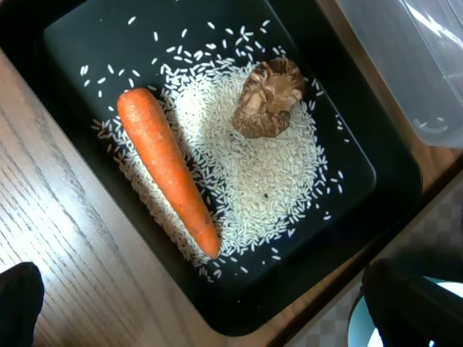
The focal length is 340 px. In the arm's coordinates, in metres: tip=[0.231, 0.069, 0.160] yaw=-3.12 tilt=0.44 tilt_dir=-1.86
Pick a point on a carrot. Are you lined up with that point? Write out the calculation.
Carrot: at (140, 110)
Spot straight below the gripper: (173, 198)
Error right in the image ≈ -0.022 m
Error up in the image ≈ 0.059 m
Image right, in the arm's axes = (cos(yaw), sin(yaw)) = (cos(-3.12), sin(-3.12)) = (-1.000, -0.022)
Image up, in the arm's axes = (-sin(yaw), cos(yaw)) = (0.022, -1.000)
Move = error right × image right + error up × image up = -0.022 × (-1.000, -0.022) + 0.059 × (0.022, -1.000) = (0.023, -0.059) m
New position = tip + move = (0.231, 0.069) + (0.023, -0.059) = (0.254, 0.010) m
Length of the move = √(0.023² + (-0.059)²) = 0.063 m
Lined up (within 0.02 m)? 0.063 ≥ 0.02, so no
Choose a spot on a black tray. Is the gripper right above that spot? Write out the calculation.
Black tray: at (62, 31)
Spot straight below the gripper: (173, 198)
Error right in the image ≈ -0.078 m
Error up in the image ≈ 0.119 m
Image right, in the arm's axes = (cos(yaw), sin(yaw)) = (cos(-3.12), sin(-3.12)) = (-1.000, -0.022)
Image up, in the arm's axes = (-sin(yaw), cos(yaw)) = (0.022, -1.000)
Move = error right × image right + error up × image up = -0.078 × (-1.000, -0.022) + 0.119 × (0.022, -1.000) = (0.081, -0.117) m
New position = tip + move = (0.231, 0.069) + (0.081, -0.117) = (0.312, -0.048) m
Length of the move = √(0.081² + (-0.117)²) = 0.142 m
Lined up (within 0.02 m)? 0.142 ≥ 0.02, so no
